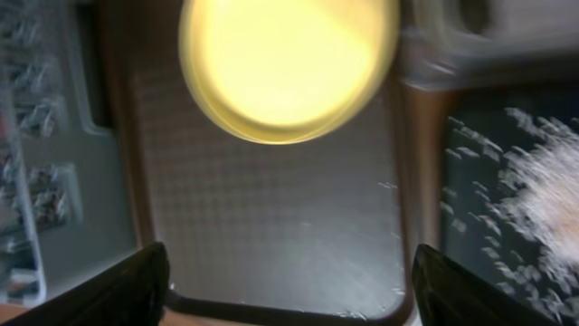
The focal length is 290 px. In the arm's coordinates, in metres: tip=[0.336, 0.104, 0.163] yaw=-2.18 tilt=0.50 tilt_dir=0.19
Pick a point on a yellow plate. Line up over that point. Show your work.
Yellow plate: pixel (286, 59)
Spot straight below the gripper: (359, 186)
Error right in the picture ≈ -0.066 m
Error up in the picture ≈ 0.112 m
Picture right, in the arm's axes = (cos(yaw), sin(yaw)) = (cos(-2.18), sin(-2.18)) = (-0.572, -0.820)
Picture up, in the arm's axes = (-sin(yaw), cos(yaw)) = (0.820, -0.572)
Move = error right × picture right + error up × picture up = -0.066 × (-0.572, -0.820) + 0.112 × (0.820, -0.572) = (0.130, -0.010) m
Target = tip + move = (0.336, 0.104) + (0.130, -0.010) = (0.466, 0.094) m
Distance to move = √(0.130² + (-0.010)²) = 0.130 m
Lined up before the move (within 0.02 m)? 0.130 ≥ 0.02, so no
